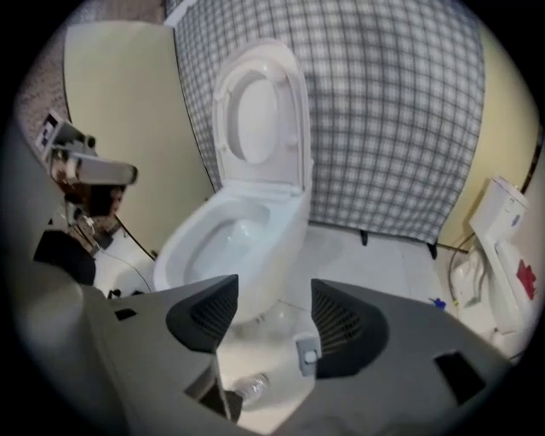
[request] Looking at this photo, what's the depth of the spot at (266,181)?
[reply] ~48.2 cm.
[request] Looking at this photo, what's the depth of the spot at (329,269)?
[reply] ~64.1 cm.
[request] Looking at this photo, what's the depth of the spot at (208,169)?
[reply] ~115.3 cm.
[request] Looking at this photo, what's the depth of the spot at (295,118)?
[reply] ~32.3 cm.
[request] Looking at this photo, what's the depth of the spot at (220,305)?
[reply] ~7.0 cm.
